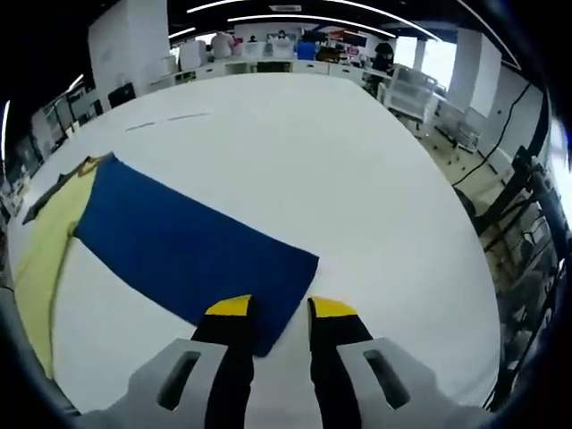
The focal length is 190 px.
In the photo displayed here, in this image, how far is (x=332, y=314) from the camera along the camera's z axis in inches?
3.21

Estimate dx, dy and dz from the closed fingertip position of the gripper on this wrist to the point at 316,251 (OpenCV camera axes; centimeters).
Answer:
(1.5, -2.7, 1.6)

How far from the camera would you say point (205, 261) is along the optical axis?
134 millimetres

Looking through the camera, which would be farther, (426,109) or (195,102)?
(426,109)

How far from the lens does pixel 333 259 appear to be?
0.457 feet

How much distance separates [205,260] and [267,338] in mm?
74

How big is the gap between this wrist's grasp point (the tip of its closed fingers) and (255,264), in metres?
0.037

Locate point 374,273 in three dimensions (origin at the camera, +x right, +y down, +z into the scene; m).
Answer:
(0.072, 0.045, 0.130)

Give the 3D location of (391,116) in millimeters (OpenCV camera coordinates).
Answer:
(272, -248, 372)

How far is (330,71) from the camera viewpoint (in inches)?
63.13

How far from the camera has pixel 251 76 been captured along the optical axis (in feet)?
2.184

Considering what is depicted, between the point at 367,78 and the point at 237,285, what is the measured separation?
10.459ft

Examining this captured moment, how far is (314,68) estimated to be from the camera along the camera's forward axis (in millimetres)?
1610

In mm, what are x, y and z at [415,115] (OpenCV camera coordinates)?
(1315, -987, 1343)

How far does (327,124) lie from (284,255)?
0.845ft

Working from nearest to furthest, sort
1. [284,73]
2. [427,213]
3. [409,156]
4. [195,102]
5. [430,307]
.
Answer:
[430,307], [427,213], [409,156], [195,102], [284,73]

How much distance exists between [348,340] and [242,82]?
76.4 cm

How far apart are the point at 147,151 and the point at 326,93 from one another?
1.585 feet

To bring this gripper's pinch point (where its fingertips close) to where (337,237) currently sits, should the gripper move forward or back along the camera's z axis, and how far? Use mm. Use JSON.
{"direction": "forward", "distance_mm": 25}

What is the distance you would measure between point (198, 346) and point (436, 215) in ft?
0.802

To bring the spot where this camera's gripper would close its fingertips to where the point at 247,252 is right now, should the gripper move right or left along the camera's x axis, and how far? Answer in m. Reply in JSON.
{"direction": "left", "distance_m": 0.038}

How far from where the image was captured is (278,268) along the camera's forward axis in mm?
131

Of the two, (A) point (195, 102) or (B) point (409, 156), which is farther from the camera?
(A) point (195, 102)

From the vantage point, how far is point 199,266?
0.131 metres

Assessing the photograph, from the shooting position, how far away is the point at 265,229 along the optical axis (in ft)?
0.516

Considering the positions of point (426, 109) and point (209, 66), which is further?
point (209, 66)

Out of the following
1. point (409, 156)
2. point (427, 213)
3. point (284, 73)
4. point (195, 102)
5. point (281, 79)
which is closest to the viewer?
point (427, 213)
